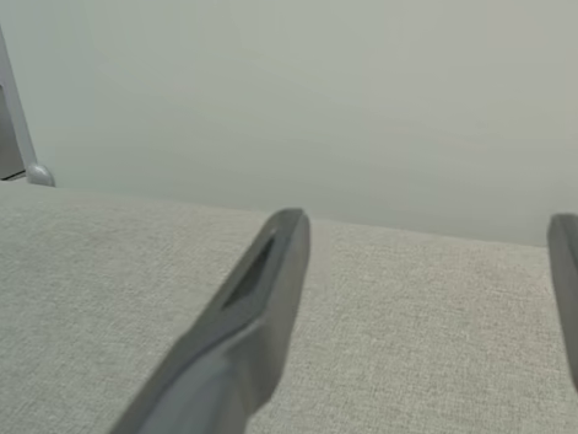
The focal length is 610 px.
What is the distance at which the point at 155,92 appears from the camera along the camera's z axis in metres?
0.73

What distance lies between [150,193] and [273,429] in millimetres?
570

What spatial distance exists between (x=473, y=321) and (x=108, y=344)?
7.97 inches

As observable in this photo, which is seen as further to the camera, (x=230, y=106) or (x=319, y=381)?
(x=230, y=106)

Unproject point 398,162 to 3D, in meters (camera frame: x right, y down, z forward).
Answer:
(0.116, -0.057, 0.633)

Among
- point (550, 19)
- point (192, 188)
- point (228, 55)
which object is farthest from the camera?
point (192, 188)

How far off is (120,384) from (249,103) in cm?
41.4

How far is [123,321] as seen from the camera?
1.222 ft

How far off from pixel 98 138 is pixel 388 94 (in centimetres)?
39.8

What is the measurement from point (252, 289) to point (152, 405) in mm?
23

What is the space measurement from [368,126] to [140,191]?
13.41 inches

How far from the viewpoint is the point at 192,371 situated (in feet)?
0.26

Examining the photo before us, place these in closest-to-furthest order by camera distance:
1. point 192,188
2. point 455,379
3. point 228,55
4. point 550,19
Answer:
point 455,379, point 550,19, point 228,55, point 192,188

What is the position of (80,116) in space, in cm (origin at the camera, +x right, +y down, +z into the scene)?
(-25.7, -12.8, 80.7)

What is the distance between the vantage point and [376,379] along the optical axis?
1.016ft

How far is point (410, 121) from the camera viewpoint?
23.78 inches

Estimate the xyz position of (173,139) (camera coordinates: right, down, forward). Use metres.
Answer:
(-0.136, -0.094, 0.759)

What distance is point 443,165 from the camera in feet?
2.00

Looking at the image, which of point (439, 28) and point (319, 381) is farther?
point (439, 28)

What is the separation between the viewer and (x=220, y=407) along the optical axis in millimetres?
77

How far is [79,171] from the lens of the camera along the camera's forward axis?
0.86m

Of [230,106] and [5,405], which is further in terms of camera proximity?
[230,106]

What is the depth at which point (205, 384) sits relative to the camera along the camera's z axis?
0.08 meters
